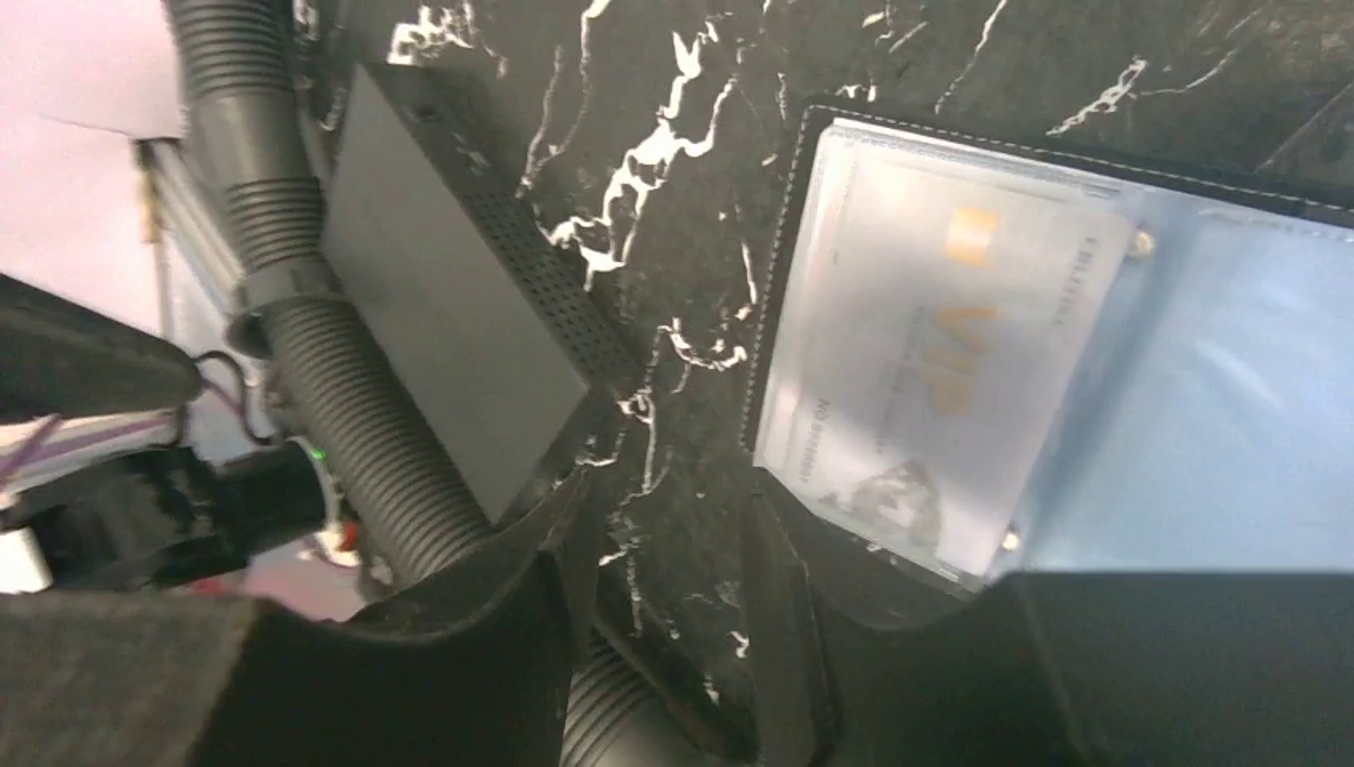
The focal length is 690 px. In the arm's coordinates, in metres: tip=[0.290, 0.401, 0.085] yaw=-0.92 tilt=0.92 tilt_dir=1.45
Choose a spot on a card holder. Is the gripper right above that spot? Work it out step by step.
Card holder: pixel (1051, 392)
Going straight down, the gripper lands at: (794, 424)
Offset right in the image ≈ 0.059 m
Offset up in the image ≈ 0.020 m
Image right, in the arm's axes = (cos(yaw), sin(yaw)) = (cos(-0.92), sin(-0.92)) = (0.606, -0.796)
Image up, in the arm's axes = (-sin(yaw), cos(yaw)) = (0.796, 0.606)
Move = offset right · image right + offset up · image up = 0.059 · (0.606, -0.796) + 0.020 · (0.796, 0.606) = (0.052, -0.035) m
New position = tip + move = (0.290, 0.401) + (0.052, -0.035) = (0.342, 0.366) m
Distance to move = √(0.052² + (-0.035)²) = 0.063 m
Lined up (within 0.02 m)? 0.063 ≥ 0.02, so no
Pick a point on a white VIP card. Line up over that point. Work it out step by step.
White VIP card: pixel (957, 270)
Going straight down, the gripper lands at: (794, 424)
Offset right in the image ≈ 0.038 m
Offset up in the image ≈ 0.044 m
Image right, in the arm's axes = (cos(yaw), sin(yaw)) = (cos(-0.92), sin(-0.92)) = (0.606, -0.796)
Image up, in the arm's axes = (-sin(yaw), cos(yaw)) = (0.796, 0.606)
Move = offset right · image right + offset up · image up = 0.038 · (0.606, -0.796) + 0.044 · (0.796, 0.606) = (0.058, -0.004) m
New position = tip + move = (0.290, 0.401) + (0.058, -0.004) = (0.348, 0.397) m
Distance to move = √(0.058² + (-0.004)²) = 0.058 m
Already lined up (within 0.02 m)? 0.058 ≥ 0.02, so no
